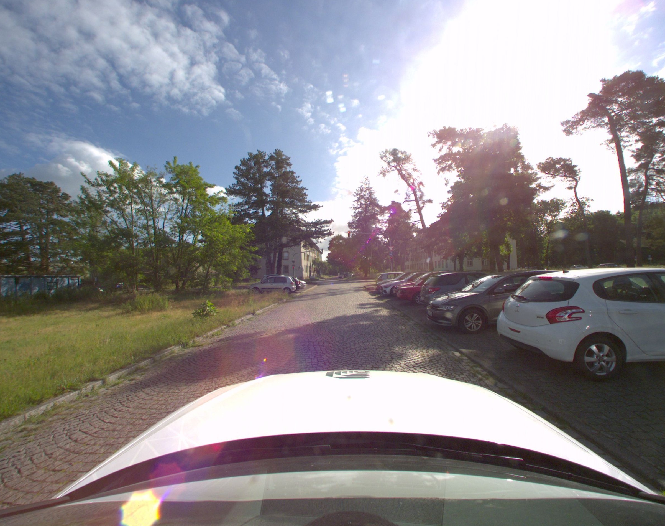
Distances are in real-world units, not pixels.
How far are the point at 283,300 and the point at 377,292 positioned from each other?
7.54 meters

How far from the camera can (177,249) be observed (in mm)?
21526

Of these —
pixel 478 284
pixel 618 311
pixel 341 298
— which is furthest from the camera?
pixel 341 298

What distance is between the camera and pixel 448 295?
688 cm

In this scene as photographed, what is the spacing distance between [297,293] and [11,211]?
2073 inches

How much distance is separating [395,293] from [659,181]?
172ft

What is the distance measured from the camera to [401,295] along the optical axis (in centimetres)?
1222

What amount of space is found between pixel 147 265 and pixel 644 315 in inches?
934

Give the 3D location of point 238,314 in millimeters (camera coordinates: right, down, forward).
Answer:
(-3602, 1969, 10561)

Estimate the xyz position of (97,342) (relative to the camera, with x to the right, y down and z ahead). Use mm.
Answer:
(-5217, 1750, 6200)

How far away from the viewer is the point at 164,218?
22378 mm

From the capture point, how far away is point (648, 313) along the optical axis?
3468mm

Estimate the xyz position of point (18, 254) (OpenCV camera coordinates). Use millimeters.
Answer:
(-43990, -1181, 39792)

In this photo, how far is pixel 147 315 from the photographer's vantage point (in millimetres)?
11402

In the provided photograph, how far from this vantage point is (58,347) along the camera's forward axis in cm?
638

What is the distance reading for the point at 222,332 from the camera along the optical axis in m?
7.89

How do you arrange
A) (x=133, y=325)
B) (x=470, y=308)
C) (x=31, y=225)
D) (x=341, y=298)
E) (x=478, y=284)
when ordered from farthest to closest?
(x=31, y=225) → (x=341, y=298) → (x=133, y=325) → (x=478, y=284) → (x=470, y=308)

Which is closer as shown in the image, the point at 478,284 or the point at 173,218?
the point at 478,284

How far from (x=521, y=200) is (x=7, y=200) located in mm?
66377

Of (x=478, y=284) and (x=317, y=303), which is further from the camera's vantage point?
(x=317, y=303)

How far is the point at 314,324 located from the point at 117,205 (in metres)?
19.1

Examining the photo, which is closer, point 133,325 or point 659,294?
point 659,294

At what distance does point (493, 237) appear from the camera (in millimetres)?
22037
